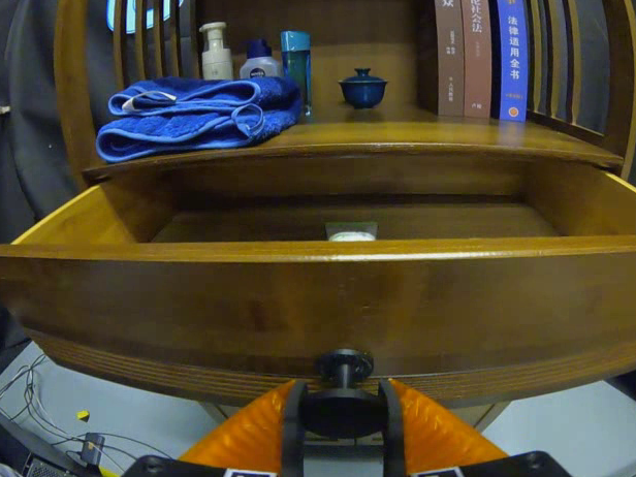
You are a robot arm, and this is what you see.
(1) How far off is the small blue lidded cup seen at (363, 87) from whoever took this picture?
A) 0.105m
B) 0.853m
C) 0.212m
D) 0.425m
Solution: D
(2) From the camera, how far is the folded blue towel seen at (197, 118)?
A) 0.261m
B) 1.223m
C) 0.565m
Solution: A
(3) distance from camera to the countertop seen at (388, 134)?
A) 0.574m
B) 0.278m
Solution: B
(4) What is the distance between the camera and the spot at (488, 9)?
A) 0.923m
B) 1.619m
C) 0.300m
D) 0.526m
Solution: C
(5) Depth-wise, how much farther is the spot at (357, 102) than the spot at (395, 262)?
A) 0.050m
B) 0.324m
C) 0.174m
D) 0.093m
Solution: B
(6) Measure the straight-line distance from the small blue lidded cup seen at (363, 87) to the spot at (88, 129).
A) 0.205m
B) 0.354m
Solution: B
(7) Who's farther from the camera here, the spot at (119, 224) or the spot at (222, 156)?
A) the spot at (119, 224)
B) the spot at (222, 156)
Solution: A
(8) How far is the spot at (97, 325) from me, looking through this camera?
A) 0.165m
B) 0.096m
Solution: A
